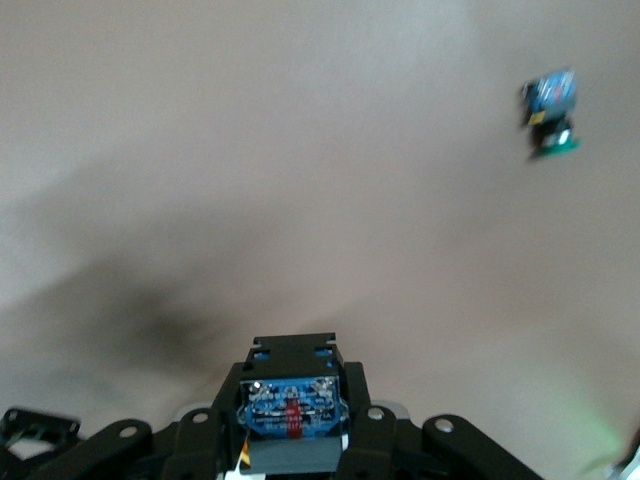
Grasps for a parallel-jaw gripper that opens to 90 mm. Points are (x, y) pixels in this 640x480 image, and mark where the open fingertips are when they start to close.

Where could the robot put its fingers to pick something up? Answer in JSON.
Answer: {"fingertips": [[551, 156], [560, 66]]}

